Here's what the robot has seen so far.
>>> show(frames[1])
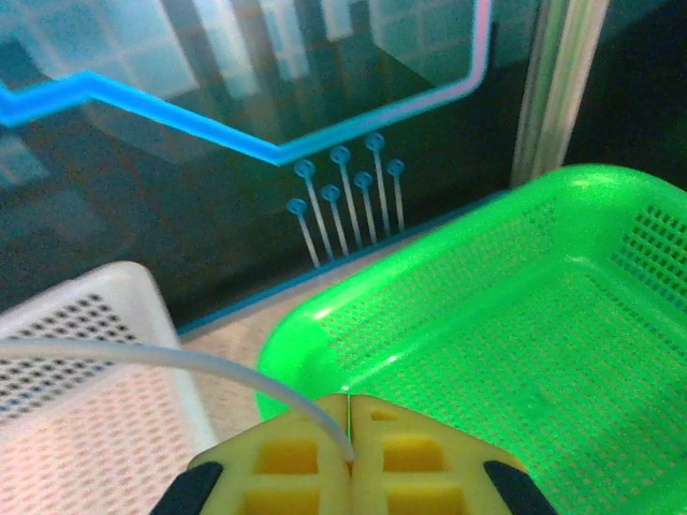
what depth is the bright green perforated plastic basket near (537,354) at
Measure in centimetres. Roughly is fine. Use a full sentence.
The bright green perforated plastic basket near (537,354) lies at roughly 37 cm from the camera.
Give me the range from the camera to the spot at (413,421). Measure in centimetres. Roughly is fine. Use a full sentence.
The camera is separated from the spot at (413,421) by 8 cm.
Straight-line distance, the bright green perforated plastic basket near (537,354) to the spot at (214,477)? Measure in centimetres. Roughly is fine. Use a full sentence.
The direct distance between the bright green perforated plastic basket near (537,354) and the spot at (214,477) works out to 36 cm.
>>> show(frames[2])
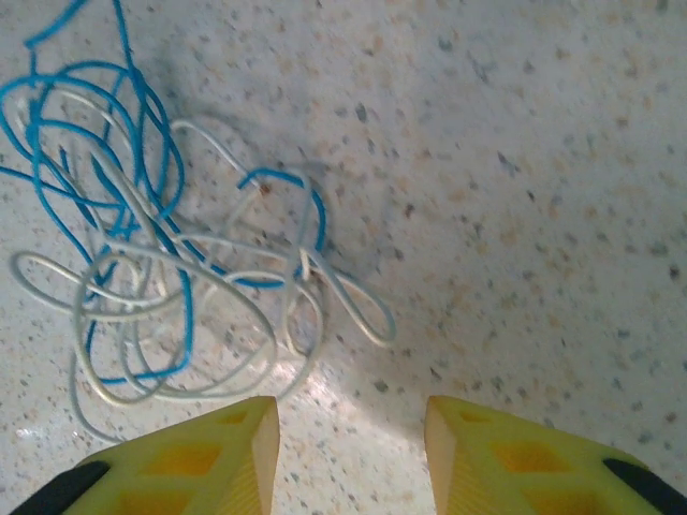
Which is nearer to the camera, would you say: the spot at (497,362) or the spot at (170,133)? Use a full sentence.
Of the two, the spot at (497,362) and the spot at (170,133), the one nearest the camera is the spot at (497,362).
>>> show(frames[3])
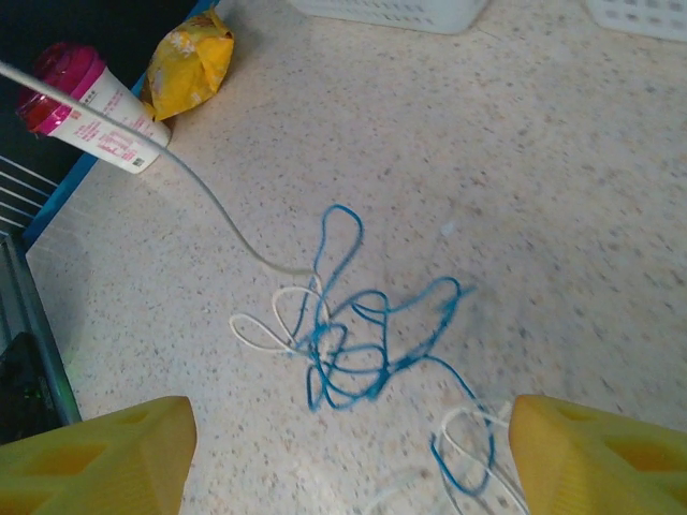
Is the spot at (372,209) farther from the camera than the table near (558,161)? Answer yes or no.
Yes.
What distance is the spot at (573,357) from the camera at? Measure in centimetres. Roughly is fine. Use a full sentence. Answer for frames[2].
From where the picture was taken, the spot at (573,357) is about 10 cm away.
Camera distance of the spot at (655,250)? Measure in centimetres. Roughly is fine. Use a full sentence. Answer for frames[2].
The distance between the camera and the spot at (655,250) comes out to 9 cm.
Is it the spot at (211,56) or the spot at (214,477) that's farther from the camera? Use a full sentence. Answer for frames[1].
Comparing the spot at (211,56) with the spot at (214,477), the object at greater depth is the spot at (211,56).
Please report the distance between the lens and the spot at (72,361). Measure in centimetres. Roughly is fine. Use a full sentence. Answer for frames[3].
The spot at (72,361) sits 38 cm from the camera.
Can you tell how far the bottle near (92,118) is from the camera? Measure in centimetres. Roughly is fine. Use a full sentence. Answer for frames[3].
The bottle near (92,118) has a depth from the camera of 38 cm.
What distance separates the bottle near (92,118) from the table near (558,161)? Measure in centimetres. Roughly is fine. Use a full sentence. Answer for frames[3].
The segment joining the bottle near (92,118) and the table near (558,161) has a length of 39 cm.
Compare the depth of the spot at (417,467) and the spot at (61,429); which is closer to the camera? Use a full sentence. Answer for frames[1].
In the depth comparison of the spot at (417,467) and the spot at (61,429), the closer one is the spot at (417,467).
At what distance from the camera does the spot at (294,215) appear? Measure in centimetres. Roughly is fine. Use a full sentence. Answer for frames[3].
The spot at (294,215) sits 31 cm from the camera.
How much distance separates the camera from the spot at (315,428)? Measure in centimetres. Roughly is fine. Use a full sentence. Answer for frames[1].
The spot at (315,428) has a depth from the camera of 7 cm.
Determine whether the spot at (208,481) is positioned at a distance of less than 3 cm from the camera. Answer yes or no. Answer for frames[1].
No.
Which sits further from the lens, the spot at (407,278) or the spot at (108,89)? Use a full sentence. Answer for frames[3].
Seen from the camera, of the spot at (108,89) and the spot at (407,278) the further one is the spot at (108,89).
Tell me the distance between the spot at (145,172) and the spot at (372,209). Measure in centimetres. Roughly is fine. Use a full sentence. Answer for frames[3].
The 3D distance between the spot at (145,172) and the spot at (372,209) comes to 29 cm.
